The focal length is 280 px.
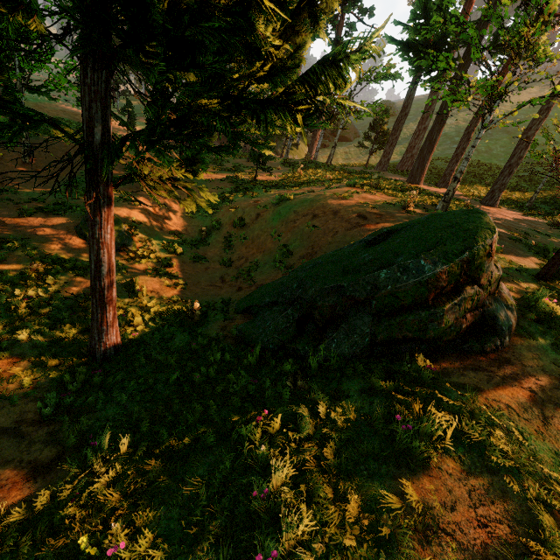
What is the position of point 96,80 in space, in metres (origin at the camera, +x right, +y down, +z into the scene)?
(-2.78, -3.03, 4.24)

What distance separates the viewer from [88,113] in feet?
14.4

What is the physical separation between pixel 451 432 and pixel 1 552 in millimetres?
5181

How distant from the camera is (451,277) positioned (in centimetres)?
430

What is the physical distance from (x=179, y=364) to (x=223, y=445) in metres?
2.92

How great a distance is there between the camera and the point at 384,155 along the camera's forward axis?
24.7 m

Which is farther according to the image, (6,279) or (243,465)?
(6,279)

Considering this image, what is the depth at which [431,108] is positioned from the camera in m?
25.7

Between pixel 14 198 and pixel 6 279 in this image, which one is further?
pixel 14 198

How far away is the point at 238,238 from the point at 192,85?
31.8ft

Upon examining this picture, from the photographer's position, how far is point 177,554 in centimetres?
281

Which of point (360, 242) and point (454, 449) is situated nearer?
point (454, 449)

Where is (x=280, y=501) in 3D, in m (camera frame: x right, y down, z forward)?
(0.00, 2.35, 2.97)

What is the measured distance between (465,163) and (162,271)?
488 inches

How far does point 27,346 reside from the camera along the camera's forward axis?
247 inches

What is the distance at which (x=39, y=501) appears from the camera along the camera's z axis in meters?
3.56

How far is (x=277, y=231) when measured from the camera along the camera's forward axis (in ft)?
38.5

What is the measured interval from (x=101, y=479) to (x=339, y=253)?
5701 millimetres

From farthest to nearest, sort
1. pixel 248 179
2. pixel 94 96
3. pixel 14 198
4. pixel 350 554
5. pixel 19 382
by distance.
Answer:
pixel 248 179 → pixel 14 198 → pixel 19 382 → pixel 94 96 → pixel 350 554

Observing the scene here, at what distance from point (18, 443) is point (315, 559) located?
477 centimetres

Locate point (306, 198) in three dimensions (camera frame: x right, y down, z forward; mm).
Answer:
(1177, -3607, 12344)

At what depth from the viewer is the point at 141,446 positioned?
4121 mm

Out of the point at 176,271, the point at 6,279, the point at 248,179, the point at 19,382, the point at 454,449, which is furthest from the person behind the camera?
the point at 248,179
